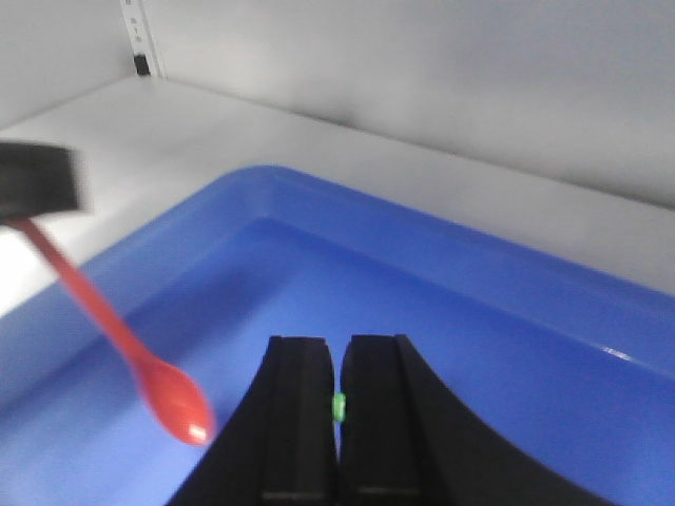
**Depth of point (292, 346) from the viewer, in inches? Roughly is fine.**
4

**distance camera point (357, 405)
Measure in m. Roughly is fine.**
0.09

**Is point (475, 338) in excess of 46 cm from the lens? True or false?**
False.

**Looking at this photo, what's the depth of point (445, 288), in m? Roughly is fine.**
0.30

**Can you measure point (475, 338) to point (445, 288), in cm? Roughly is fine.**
4

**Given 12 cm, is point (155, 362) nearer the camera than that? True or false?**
False.

